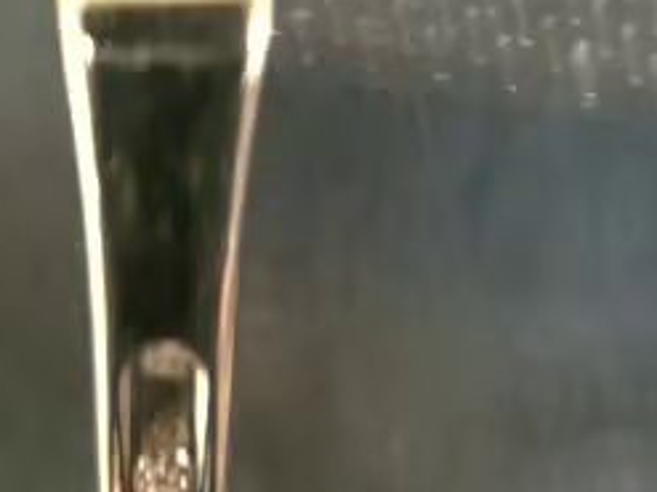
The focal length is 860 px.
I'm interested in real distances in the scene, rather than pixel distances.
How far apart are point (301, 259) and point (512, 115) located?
0.321 feet

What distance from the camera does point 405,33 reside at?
0.34 meters

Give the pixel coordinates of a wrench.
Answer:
[166,480]

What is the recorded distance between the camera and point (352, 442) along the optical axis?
31.5 centimetres

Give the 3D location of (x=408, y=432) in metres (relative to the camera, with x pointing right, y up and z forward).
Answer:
(0.027, -0.067, 0.316)

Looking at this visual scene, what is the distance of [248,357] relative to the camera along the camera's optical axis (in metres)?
0.33

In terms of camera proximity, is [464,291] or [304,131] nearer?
[464,291]

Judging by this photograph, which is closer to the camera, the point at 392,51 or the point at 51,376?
the point at 51,376

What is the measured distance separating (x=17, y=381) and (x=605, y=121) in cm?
24.3

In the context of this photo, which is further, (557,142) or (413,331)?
(557,142)

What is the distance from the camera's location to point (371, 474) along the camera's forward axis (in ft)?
1.02

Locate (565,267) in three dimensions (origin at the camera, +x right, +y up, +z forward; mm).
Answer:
(82, -8, 337)

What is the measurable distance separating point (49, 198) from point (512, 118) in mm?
182

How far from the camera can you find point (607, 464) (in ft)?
1.02

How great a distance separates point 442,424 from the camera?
31.7 centimetres

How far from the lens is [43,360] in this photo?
311 millimetres

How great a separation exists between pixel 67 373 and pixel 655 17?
0.24 m

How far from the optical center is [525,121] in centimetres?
35.7
